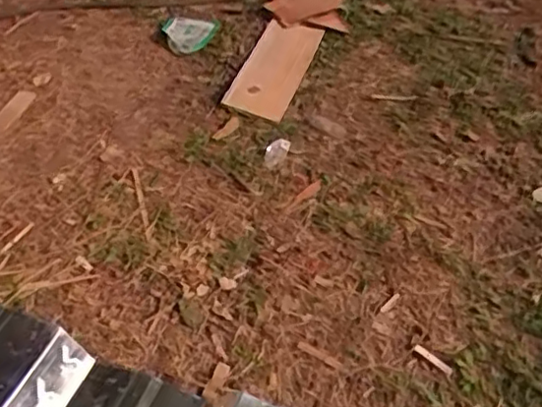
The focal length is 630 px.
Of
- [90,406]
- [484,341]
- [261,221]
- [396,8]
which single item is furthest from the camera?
[396,8]

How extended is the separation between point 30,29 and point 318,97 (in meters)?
0.517

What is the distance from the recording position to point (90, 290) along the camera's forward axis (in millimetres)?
785

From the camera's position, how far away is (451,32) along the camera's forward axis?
1.156 m

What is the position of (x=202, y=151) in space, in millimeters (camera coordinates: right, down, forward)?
(-102, -77, 935)

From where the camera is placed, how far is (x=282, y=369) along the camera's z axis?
0.727m

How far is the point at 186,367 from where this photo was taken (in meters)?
0.724

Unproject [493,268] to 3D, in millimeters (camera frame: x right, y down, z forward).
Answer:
(295, 87, 830)

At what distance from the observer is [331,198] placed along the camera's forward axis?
0.915 m

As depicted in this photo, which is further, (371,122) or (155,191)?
(371,122)

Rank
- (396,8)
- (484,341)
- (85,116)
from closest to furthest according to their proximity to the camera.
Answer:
(484,341), (85,116), (396,8)

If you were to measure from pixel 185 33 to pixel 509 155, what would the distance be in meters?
0.600

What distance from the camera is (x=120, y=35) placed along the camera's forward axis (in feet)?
3.657

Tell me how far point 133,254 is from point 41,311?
12.9 centimetres

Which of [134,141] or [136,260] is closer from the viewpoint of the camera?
[136,260]

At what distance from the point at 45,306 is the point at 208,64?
0.512 m

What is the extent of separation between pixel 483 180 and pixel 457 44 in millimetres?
334

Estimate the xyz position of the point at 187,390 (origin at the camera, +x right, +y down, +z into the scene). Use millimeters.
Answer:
(-93, 208, 702)

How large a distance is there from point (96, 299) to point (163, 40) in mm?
528

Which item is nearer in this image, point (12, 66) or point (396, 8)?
point (12, 66)

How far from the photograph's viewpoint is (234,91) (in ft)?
3.458

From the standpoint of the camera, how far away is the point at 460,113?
40.26 inches

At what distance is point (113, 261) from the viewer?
807 millimetres
